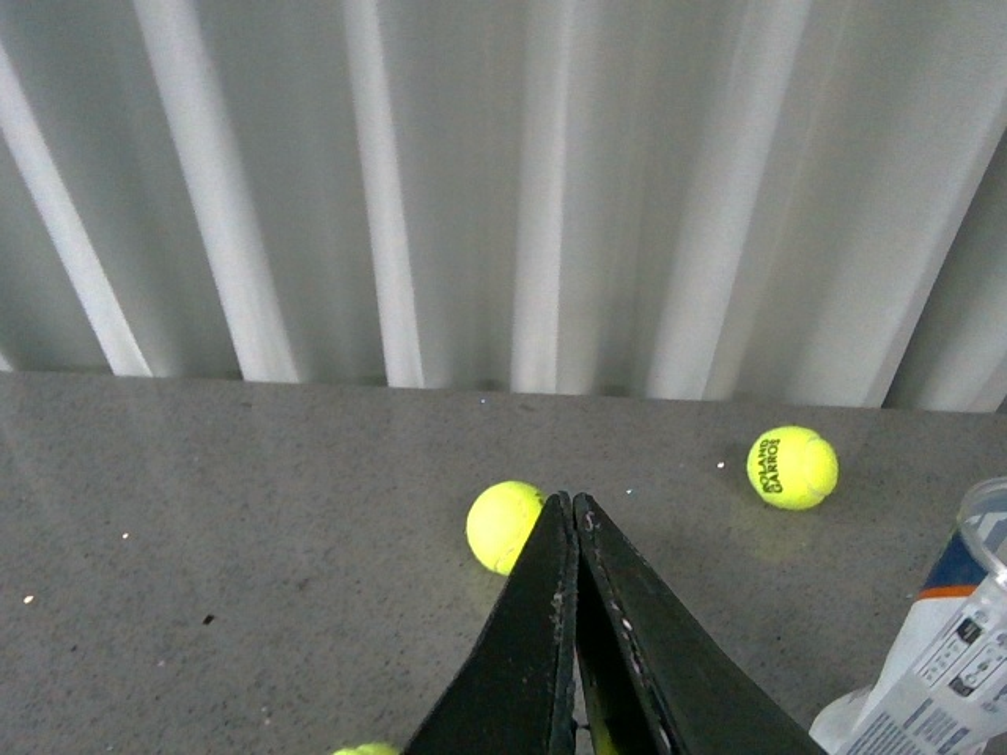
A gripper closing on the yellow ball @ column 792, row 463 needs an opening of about 7 centimetres.
